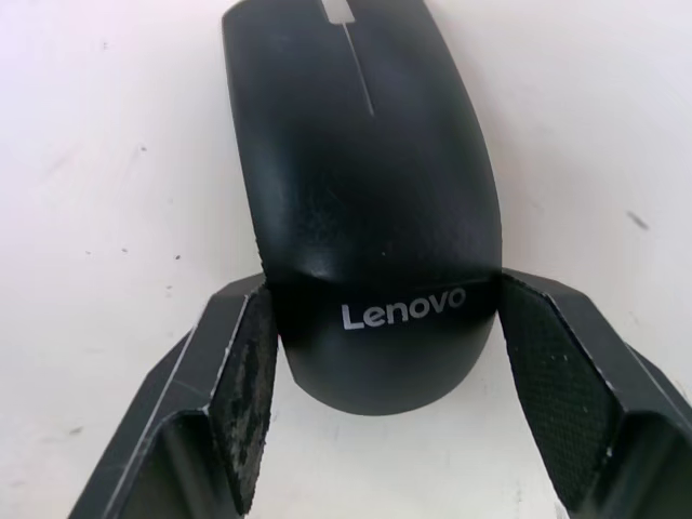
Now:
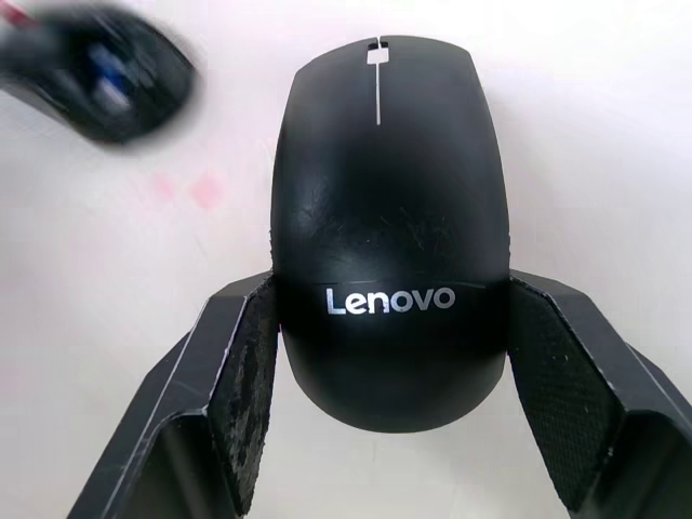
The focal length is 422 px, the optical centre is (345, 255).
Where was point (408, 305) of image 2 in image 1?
moved
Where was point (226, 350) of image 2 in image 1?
on the gripper
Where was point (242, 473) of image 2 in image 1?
on the gripper
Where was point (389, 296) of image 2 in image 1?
moved
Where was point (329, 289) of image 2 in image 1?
moved
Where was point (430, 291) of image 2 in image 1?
moved
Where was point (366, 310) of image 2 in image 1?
moved
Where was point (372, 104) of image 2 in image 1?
moved
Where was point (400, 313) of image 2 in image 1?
moved
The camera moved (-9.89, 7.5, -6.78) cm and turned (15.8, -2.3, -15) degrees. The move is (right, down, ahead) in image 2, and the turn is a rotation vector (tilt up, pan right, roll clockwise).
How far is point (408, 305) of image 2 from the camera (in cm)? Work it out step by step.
In image 1: it moved, so can't triangulate
Estimated depth ≈ 8.2 cm
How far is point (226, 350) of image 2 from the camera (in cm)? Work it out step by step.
In image 1: it moves with the camera, so can't triangulate
Estimated depth ≈ 6.1 cm
